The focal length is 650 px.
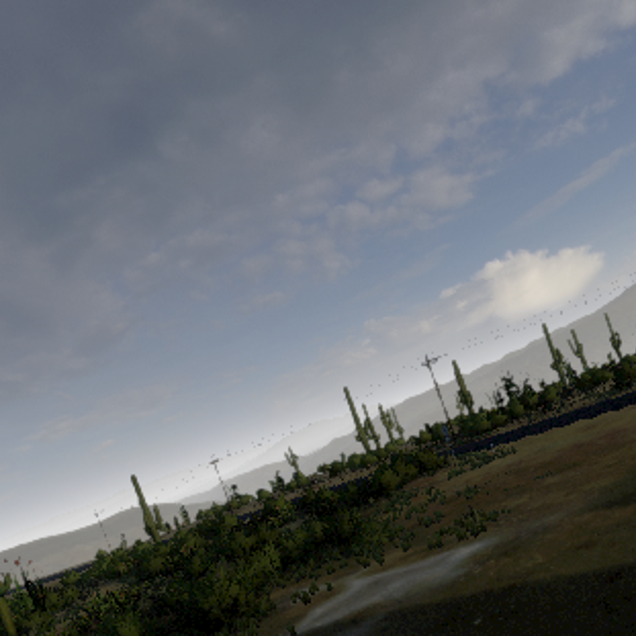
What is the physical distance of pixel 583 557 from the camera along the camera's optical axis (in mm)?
12259

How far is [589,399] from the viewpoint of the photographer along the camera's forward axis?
46.9 metres

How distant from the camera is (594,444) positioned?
26478 mm

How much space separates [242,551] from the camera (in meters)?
33.4

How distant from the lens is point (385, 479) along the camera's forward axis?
1422 inches

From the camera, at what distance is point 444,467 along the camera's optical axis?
37.5 metres

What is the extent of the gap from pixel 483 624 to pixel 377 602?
5424 millimetres

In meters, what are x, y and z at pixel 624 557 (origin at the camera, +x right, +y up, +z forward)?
(5.88, -4.57, 11.19)

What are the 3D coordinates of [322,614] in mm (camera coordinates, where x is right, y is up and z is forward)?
(87, -8112, 16841)

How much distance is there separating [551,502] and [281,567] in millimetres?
12627

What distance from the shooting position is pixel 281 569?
2612 centimetres

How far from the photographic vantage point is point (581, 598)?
32.7 ft

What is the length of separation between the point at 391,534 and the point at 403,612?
1019 centimetres

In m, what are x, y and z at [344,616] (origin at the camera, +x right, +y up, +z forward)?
(0.64, -7.60, 15.59)

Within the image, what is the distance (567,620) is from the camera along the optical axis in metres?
9.14

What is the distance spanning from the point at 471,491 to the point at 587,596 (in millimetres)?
16922
